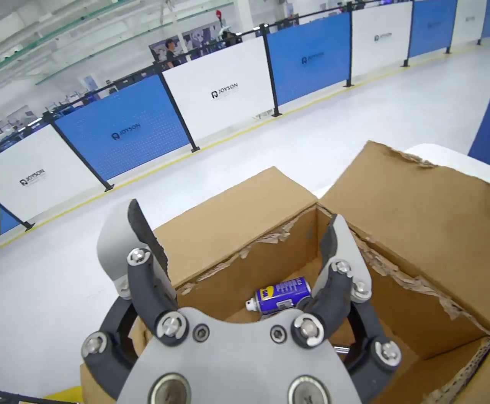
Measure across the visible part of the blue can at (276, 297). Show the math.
True span ~ 11.8 cm
Edge pixels: (245, 308), (309, 287)
Span in the image = sqrt((309 - 245)**2 + (308 - 287)**2) = 67 px
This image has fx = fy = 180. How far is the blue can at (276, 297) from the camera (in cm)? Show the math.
Depth = focal length * true span / span in the image = 180 * 11.8 / 67 = 31.7 cm
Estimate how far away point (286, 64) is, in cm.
266.7
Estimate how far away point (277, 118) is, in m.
2.941
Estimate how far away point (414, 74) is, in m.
2.925
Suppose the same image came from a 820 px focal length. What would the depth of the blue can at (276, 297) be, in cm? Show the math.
Depth = focal length * true span / span in the image = 820 * 11.8 / 67 = 144.4 cm
